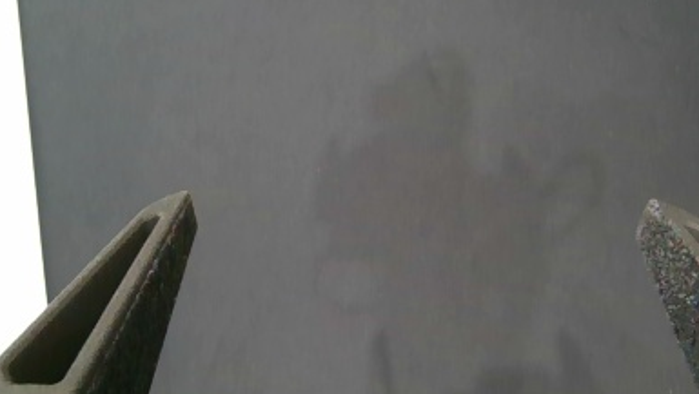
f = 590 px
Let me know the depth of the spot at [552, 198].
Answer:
33.2 centimeters.
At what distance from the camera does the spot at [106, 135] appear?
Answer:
41.1 centimeters.
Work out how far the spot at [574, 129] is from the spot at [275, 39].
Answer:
20.0 centimeters.
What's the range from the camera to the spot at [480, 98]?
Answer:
35.6 centimeters.
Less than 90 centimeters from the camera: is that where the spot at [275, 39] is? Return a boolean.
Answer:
True
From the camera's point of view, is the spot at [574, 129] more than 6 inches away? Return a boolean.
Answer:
True
